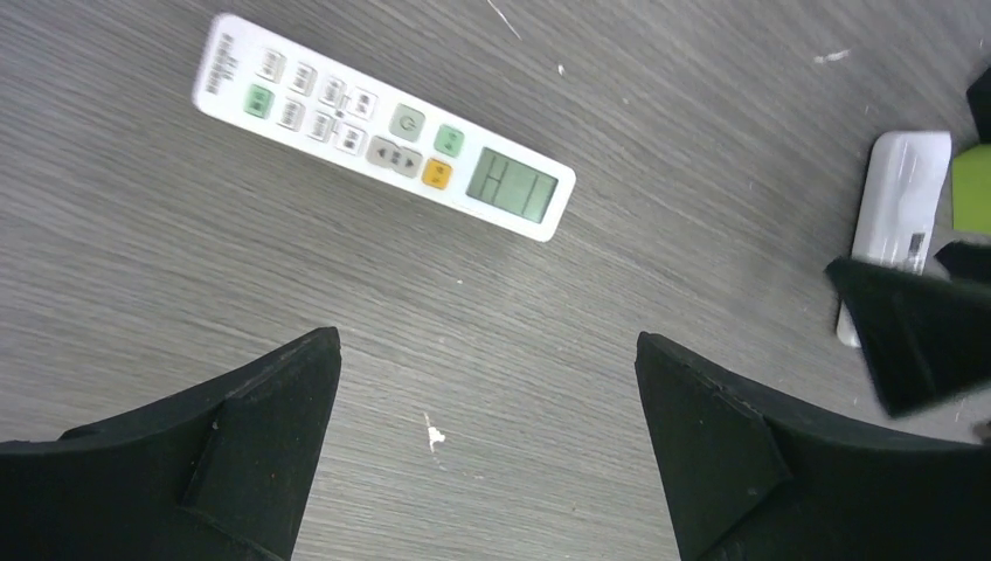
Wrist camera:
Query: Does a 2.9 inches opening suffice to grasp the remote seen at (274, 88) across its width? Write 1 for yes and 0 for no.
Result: 1
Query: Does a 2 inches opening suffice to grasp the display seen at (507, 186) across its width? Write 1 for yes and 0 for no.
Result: 1
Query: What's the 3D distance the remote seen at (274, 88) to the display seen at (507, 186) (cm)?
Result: About 9.7 centimeters apart.
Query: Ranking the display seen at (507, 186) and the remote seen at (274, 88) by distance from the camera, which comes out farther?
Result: The more distant is the display.
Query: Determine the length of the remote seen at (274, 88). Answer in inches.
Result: Around 5.8 inches long.
